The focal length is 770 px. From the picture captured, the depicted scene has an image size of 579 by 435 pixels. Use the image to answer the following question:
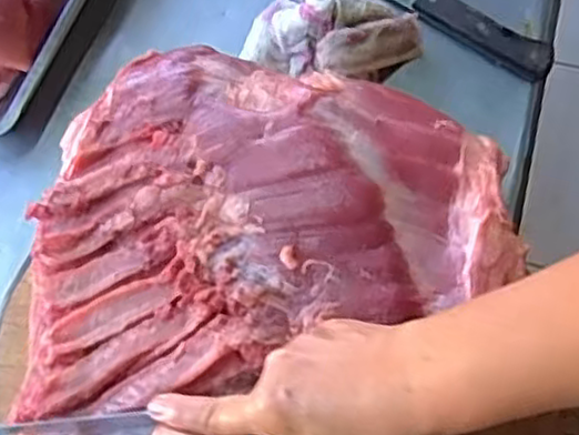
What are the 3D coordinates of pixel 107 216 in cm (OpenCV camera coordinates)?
(-12.5, -0.2, 53.6)

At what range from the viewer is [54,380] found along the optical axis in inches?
19.66

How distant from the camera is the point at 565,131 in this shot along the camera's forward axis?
1367 millimetres

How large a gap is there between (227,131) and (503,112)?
0.279 metres

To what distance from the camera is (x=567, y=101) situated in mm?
1368

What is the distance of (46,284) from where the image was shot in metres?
0.527

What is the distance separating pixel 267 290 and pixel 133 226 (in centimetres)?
10.4

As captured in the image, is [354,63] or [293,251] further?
[354,63]

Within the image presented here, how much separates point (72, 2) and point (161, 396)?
0.400 metres

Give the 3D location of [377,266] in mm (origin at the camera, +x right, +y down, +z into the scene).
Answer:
(57, 31, 507)

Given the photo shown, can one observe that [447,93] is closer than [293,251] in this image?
No

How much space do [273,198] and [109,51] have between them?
31.6 centimetres

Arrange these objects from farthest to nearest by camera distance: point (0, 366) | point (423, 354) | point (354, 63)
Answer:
point (354, 63)
point (0, 366)
point (423, 354)

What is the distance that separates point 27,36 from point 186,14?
0.151 metres

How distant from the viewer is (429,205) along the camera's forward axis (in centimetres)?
51.9

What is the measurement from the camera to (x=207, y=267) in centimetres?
51.3

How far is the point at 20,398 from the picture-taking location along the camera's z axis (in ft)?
1.646

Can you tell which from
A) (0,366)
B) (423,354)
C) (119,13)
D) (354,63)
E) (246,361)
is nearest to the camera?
(423,354)

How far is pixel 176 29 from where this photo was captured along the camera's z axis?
74.5 centimetres

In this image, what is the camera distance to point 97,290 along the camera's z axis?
522mm

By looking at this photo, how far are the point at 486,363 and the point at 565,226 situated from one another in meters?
1.039

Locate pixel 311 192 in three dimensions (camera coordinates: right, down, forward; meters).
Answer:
(0.015, -0.018, 0.515)
